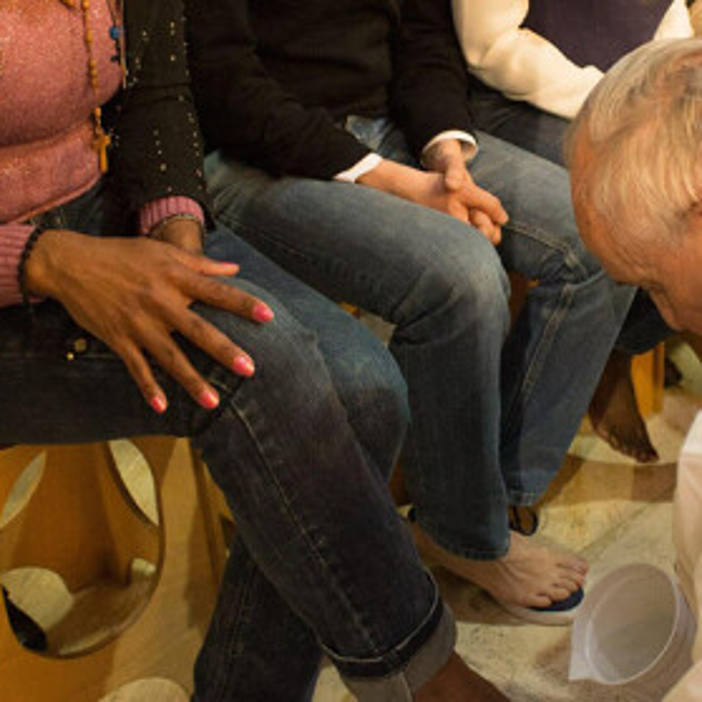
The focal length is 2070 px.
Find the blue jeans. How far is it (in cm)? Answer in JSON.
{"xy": [454, 318], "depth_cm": 242.4}
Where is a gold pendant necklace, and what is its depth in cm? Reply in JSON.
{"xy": [86, 28], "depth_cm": 228.8}
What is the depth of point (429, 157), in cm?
268.1
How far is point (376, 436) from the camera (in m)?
2.317
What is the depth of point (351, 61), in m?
2.669
